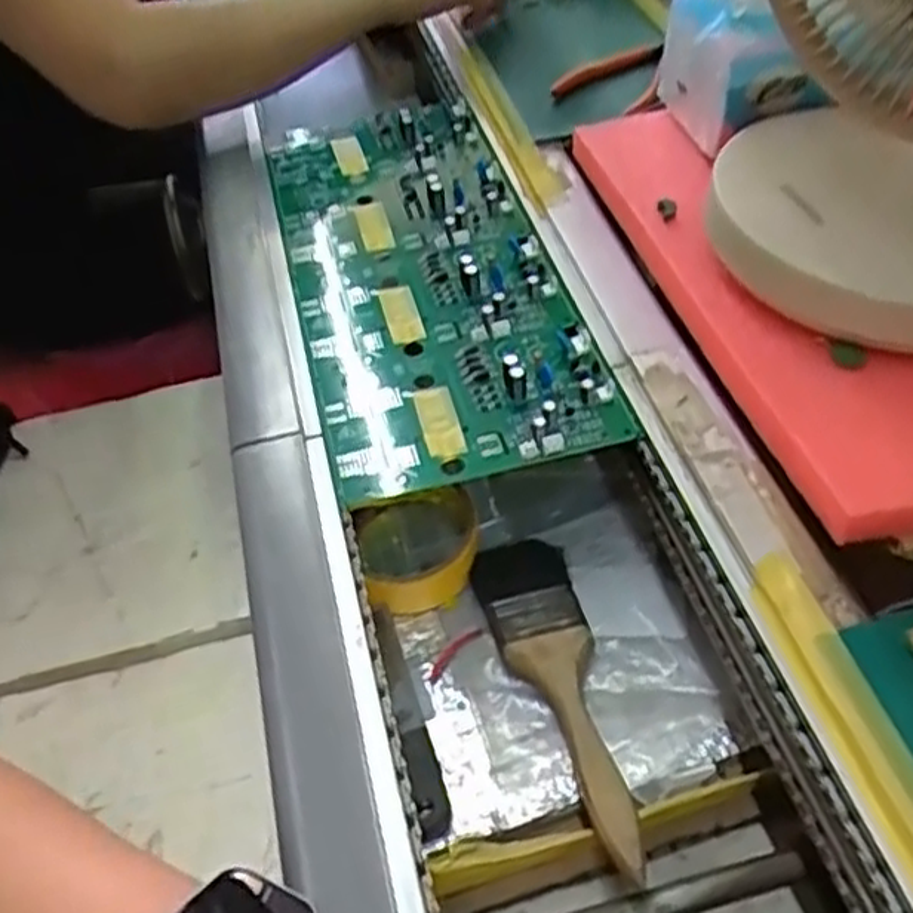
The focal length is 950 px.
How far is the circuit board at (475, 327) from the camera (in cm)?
61.6
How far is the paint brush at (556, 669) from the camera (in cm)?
47.5
